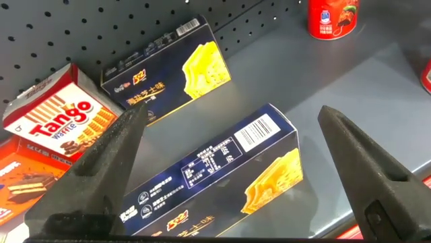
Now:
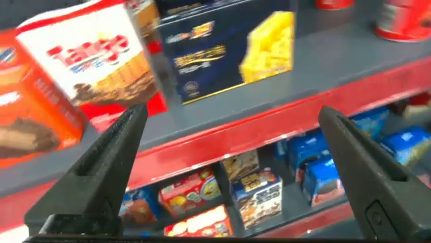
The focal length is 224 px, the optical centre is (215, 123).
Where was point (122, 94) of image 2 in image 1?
out of view
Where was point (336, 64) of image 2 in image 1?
hidden
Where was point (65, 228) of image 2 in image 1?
on the gripper
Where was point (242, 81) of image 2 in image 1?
[245, 214]
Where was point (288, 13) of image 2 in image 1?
[291, 151]
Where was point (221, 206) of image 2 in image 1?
out of view
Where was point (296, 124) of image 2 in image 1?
out of view
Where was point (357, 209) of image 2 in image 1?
on the gripper
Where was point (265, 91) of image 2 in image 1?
[277, 227]
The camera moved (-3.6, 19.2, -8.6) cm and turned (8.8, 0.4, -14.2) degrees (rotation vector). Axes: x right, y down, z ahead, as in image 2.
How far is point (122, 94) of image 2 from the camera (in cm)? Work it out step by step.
In image 1: out of view, so can't triangulate
Depth ≈ 26.5 cm
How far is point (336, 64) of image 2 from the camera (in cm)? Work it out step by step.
In image 1: hidden, so can't triangulate
Depth ≈ 31.1 cm
